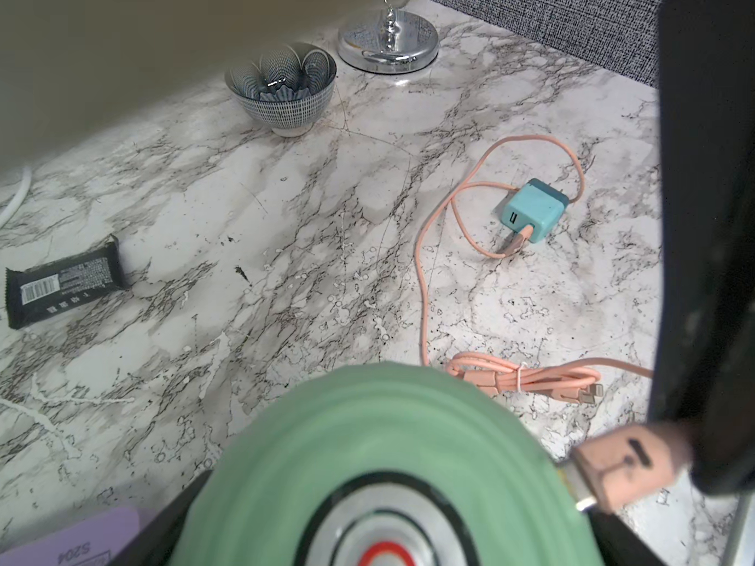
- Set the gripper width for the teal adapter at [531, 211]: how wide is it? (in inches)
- 1.7 in
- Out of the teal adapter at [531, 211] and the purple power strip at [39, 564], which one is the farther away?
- The teal adapter
